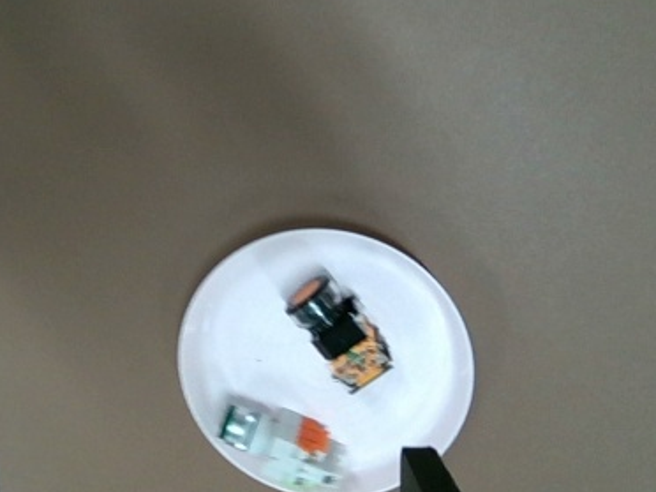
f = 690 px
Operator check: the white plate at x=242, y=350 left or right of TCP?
Right
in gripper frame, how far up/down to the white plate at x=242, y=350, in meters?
Down: 0.064 m
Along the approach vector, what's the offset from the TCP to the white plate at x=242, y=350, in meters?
0.282 m
